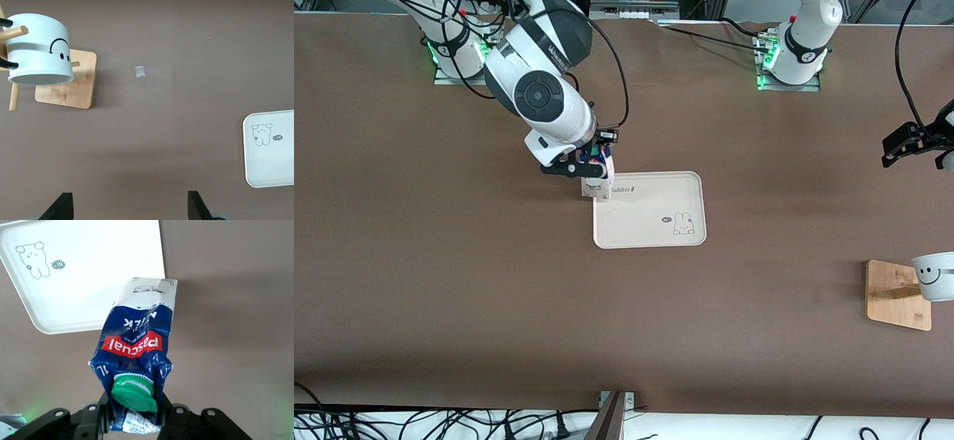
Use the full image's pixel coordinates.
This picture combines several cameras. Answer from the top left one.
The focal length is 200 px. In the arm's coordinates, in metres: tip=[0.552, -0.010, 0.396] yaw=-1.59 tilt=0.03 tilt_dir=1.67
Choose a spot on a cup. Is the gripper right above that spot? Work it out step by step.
Cup: at (39, 50)
Where the gripper would land: (144, 131)
Offset right in the image ≈ -0.136 m
Offset up in the image ≈ 0.154 m
Image right, in the arm's axes = (cos(yaw), sin(yaw)) = (cos(-1.59), sin(-1.59)) = (-0.019, -1.000)
Image up, in the arm's axes = (-sin(yaw), cos(yaw)) = (1.000, -0.019)
Move = offset right × image right + offset up × image up = -0.136 × (-0.019, -1.000) + 0.154 × (1.000, -0.019) = (0.157, 0.133) m
Goal = tip + move = (0.552, -0.010) + (0.157, 0.133) = (0.709, 0.123) m
Distance to move = √(0.157² + 0.133²) = 0.206 m
Lined up (within 0.02 m)? 0.206 ≥ 0.02, so no
